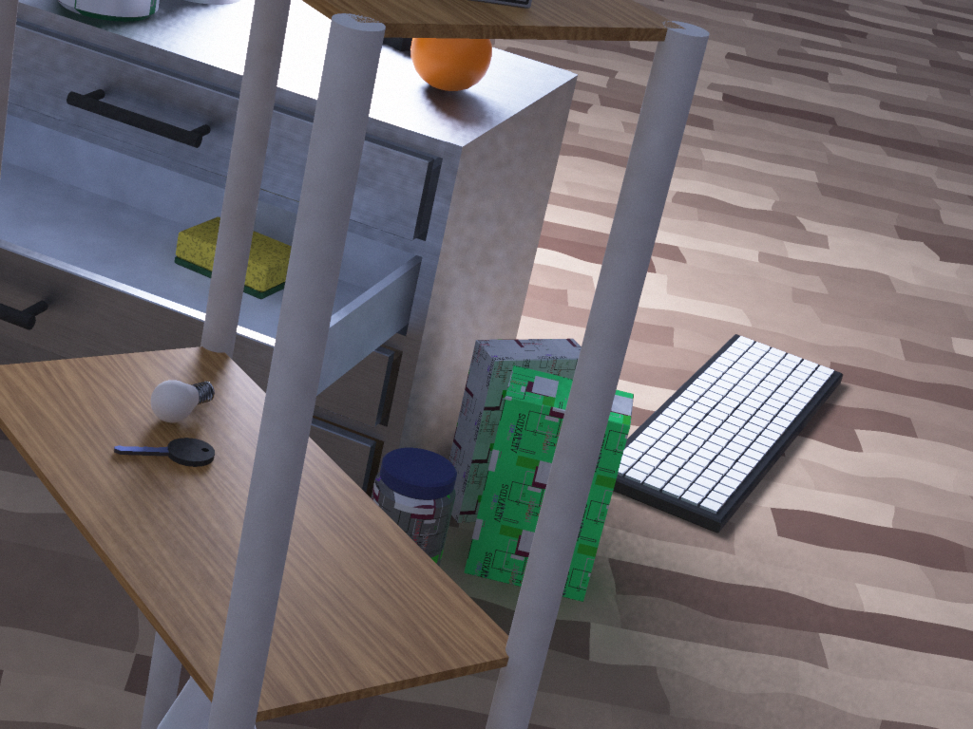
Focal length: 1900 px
The camera is separated from the key at column 176, row 452 by 3.3 feet.
In camera coordinates, point column 391, row 262 has a depth of 5.2 feet.
From where the picture was taken, point column 785, row 414 is about 6.4 feet away.
The distance separating the key at column 176, row 452 and point column 406, row 460 is roughly 1.6 feet.
